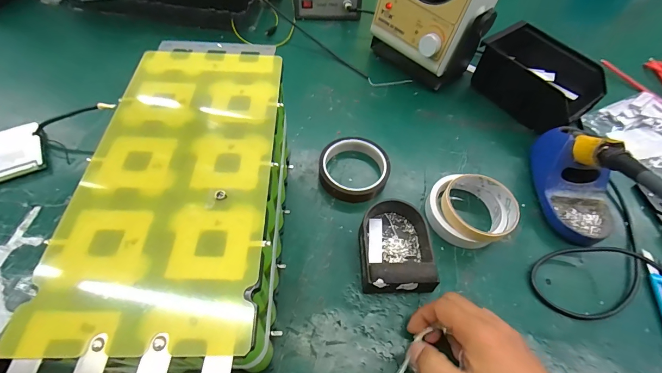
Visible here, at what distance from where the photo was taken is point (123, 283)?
20.2 cm

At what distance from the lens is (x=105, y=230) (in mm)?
221

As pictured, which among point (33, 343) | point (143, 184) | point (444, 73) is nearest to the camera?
point (33, 343)

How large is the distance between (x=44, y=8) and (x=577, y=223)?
3.115ft

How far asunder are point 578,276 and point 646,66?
1.553 feet

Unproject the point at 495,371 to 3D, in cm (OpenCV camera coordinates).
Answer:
(12.5, 14.0, 24.6)

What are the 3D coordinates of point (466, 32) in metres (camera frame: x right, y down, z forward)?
(0.189, -0.215, 0.451)

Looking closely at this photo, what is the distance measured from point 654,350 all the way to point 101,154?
55.5 cm

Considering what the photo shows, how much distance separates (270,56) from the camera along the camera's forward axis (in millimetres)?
335

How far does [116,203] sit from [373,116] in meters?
0.368

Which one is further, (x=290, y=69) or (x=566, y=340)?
(x=290, y=69)

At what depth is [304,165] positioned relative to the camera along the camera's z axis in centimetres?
43.8

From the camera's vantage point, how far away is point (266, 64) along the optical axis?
1.079ft

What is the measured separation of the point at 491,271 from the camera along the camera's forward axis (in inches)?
14.57

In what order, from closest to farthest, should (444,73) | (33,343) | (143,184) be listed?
(33,343)
(143,184)
(444,73)

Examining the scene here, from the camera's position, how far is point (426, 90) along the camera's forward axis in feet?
1.727

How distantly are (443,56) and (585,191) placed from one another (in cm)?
25.8

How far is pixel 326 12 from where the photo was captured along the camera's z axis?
62.2 cm

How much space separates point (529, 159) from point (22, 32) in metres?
0.866

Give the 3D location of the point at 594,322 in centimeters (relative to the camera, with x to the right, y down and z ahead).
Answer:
(28.1, 14.5, 34.5)

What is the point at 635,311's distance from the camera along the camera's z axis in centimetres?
35.1

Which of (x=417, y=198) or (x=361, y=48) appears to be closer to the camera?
(x=417, y=198)

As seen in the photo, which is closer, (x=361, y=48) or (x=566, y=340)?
(x=566, y=340)
